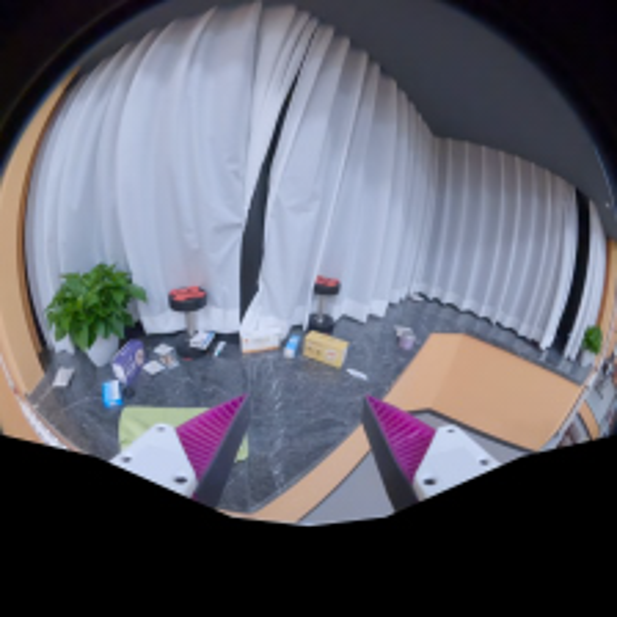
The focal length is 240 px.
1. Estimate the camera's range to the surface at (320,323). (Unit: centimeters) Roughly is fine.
125 cm
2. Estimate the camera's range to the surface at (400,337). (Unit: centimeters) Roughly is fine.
125 cm
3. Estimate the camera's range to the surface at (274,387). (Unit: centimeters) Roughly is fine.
83 cm
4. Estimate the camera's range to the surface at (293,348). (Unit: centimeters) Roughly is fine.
102 cm
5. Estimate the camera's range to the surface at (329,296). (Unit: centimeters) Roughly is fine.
126 cm
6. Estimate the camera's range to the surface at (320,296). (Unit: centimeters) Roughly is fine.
123 cm
